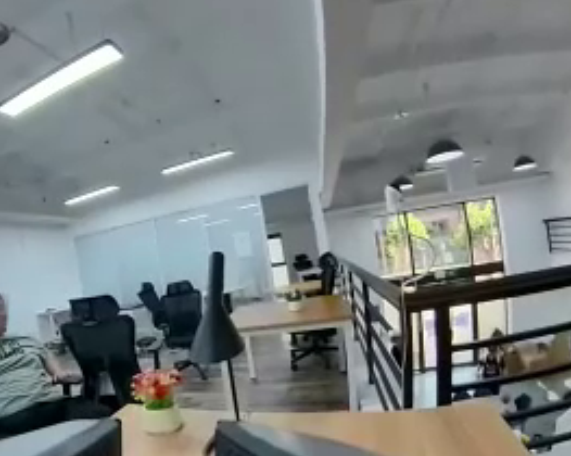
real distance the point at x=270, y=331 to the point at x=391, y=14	3.52 metres
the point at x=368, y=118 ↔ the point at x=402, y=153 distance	1.68 metres
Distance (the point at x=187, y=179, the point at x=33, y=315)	4.01 metres
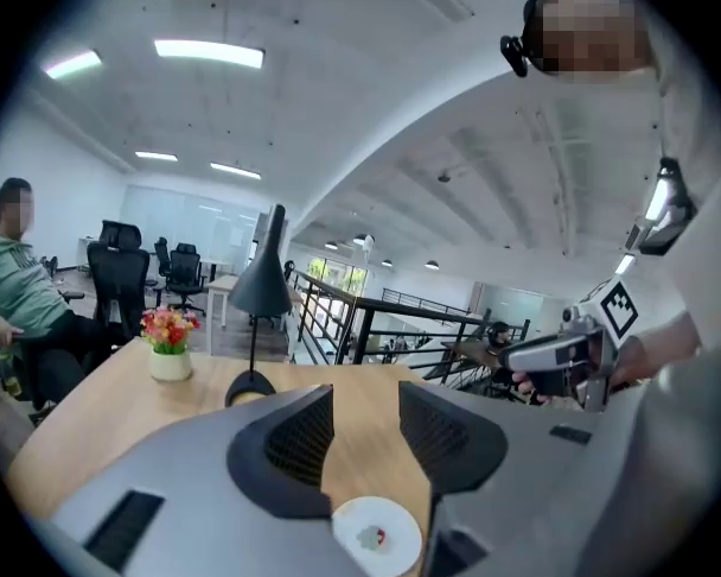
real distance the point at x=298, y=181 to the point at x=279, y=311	5.57 metres
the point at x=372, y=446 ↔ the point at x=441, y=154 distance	3.65 metres
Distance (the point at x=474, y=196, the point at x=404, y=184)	1.54 metres
